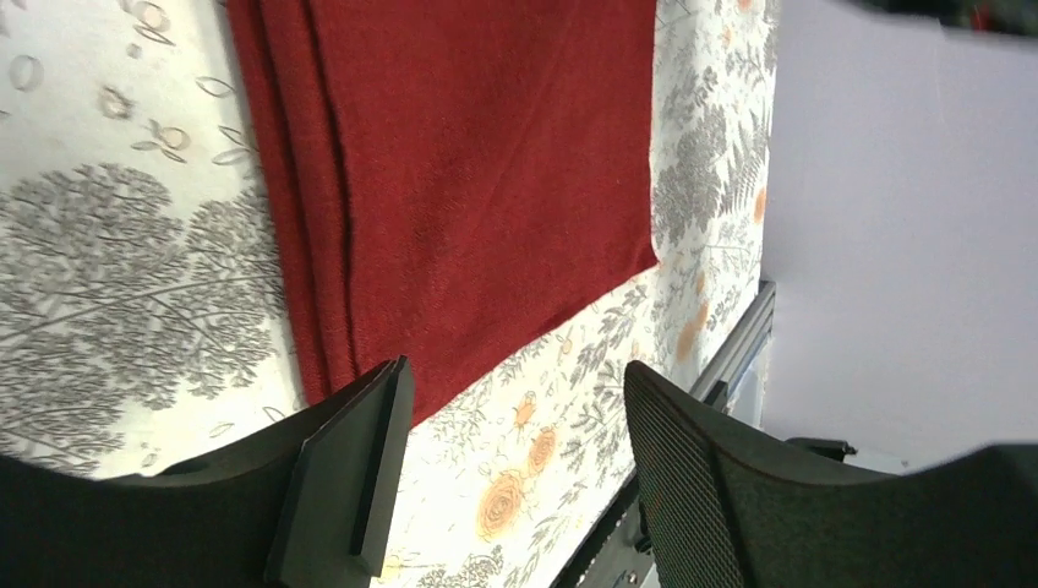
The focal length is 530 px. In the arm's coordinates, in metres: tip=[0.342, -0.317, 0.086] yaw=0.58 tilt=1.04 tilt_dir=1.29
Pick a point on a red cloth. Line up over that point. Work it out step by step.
Red cloth: at (452, 113)
Spot straight below the gripper: (367, 320)
Offset right in the picture ≈ 0.044 m
Offset up in the picture ≈ 0.073 m
Picture right, in the arm's axes = (cos(yaw), sin(yaw)) = (cos(0.58), sin(0.58)) = (0.836, 0.548)
Picture up, in the arm's axes = (-sin(yaw), cos(yaw)) = (-0.548, 0.836)
Move = offset right * picture right + offset up * picture up = 0.044 * (0.836, 0.548) + 0.073 * (-0.548, 0.836) = (-0.003, 0.085) m
Goal = tip + move = (0.342, -0.317) + (-0.003, 0.085) = (0.339, -0.232) m
Distance to move = sqrt((-0.003)^2 + 0.085^2) = 0.085 m
Lined up before the move (within 0.02 m)? 0.085 >= 0.02, so no
